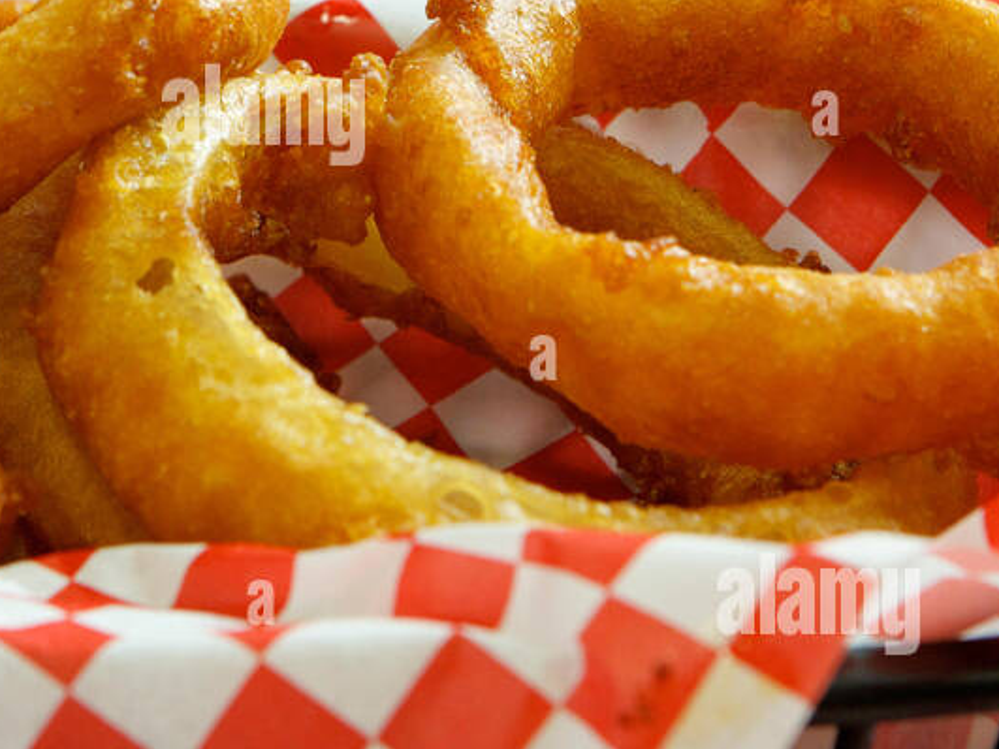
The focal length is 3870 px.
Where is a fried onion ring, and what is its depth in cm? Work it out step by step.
Pixel: (256, 401)
Edges: (51, 262), (939, 525)
Size in the image = √((939 − 51)² + (525 − 262)²) = 926 px
Actual size ≈ 9.3 cm
Distance from the camera = focal length × actual size ÷ size in the image = 3870 × 9.3 ÷ 926 = 38.9 cm
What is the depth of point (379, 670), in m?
0.35
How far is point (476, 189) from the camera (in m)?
0.40
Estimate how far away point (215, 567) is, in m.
0.37
